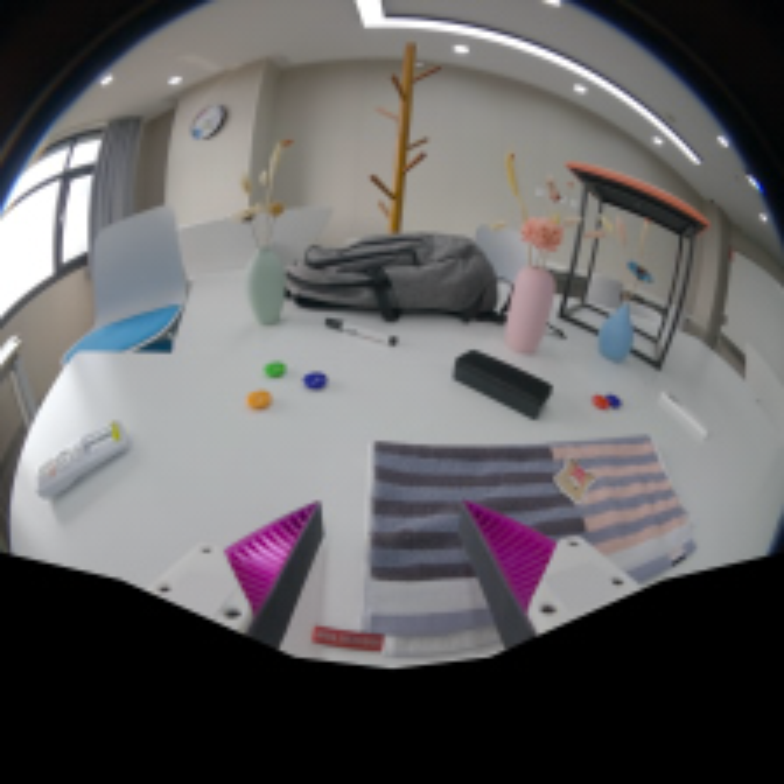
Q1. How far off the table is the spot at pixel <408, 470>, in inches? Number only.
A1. 0.6

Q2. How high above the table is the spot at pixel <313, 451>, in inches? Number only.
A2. 0.0

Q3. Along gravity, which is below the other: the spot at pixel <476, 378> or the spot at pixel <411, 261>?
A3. spot at pixel <476, 378>

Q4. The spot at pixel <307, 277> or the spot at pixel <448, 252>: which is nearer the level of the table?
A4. spot at pixel <307, 277>

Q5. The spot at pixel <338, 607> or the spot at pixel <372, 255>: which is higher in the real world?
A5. spot at pixel <372, 255>

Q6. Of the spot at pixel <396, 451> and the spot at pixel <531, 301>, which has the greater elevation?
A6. spot at pixel <531, 301>

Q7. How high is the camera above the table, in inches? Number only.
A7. 8.0

